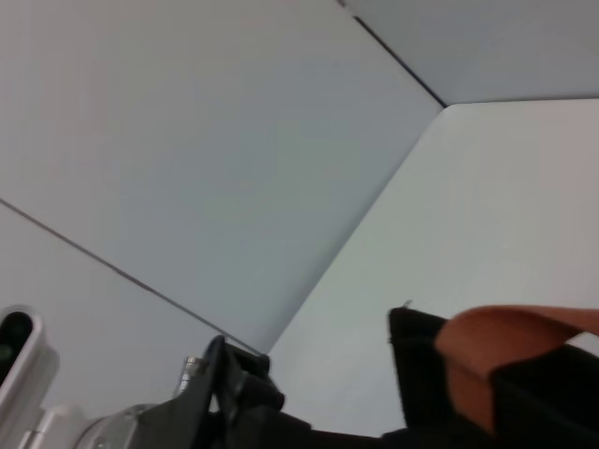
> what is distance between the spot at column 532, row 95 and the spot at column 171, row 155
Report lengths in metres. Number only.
0.396
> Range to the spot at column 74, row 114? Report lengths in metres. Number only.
0.602
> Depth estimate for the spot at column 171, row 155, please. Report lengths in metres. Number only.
0.649
